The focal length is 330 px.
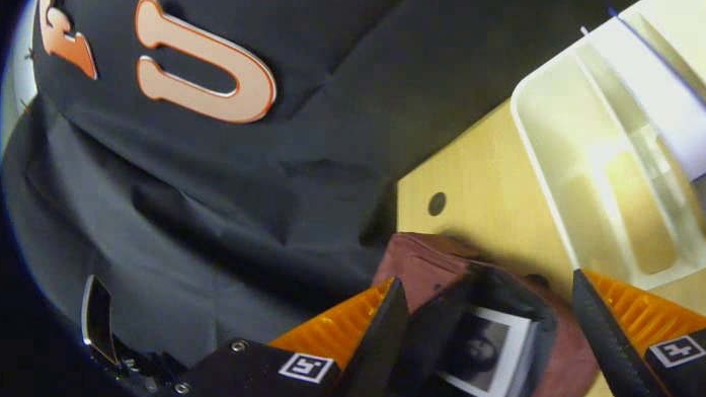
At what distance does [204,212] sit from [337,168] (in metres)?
0.384

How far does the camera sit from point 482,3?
32.1 centimetres

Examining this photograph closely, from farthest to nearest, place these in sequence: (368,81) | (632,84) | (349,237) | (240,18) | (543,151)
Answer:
(349,237) > (368,81) > (240,18) > (543,151) > (632,84)

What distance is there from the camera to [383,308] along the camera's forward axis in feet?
0.416

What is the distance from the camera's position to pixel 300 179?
80.4cm

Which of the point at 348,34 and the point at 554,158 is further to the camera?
the point at 348,34

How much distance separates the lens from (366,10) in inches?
13.85

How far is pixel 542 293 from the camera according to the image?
0.325 metres

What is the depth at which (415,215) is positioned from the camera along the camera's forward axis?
71.2cm

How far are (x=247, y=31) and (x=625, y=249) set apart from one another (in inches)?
22.84

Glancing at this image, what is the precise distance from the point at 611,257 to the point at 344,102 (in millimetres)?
466

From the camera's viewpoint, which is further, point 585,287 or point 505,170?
point 505,170

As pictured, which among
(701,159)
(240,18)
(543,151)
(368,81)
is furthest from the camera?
(368,81)

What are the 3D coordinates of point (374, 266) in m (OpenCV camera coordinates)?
(0.044, 0.191, 0.803)

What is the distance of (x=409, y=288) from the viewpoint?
473 millimetres

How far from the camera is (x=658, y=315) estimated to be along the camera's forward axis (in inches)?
2.70

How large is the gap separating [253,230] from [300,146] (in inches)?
11.64

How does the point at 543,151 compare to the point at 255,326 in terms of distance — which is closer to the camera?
the point at 543,151

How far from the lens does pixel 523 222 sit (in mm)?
446

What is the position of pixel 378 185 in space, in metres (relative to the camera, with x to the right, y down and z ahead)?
(0.064, -0.036, 0.821)

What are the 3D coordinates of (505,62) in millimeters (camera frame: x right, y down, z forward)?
(229, -241, 427)

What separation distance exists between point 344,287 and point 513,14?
786mm

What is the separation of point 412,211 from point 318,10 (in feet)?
1.680
